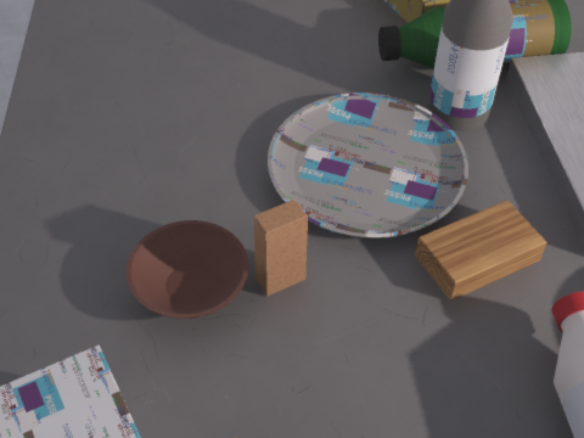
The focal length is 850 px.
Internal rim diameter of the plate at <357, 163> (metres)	0.15
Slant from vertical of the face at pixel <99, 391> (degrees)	90
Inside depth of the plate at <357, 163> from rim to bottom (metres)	0.01
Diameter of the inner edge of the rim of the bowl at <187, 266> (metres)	0.08
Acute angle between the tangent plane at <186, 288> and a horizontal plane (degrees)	0
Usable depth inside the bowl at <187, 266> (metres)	0.02
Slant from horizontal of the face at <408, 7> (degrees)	90
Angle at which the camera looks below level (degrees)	50
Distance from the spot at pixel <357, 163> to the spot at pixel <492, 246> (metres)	0.14
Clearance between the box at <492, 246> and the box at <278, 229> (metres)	0.08
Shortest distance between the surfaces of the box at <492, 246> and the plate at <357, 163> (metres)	0.01
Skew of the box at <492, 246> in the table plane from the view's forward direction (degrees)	61
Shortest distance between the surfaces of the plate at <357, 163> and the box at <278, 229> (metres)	0.03
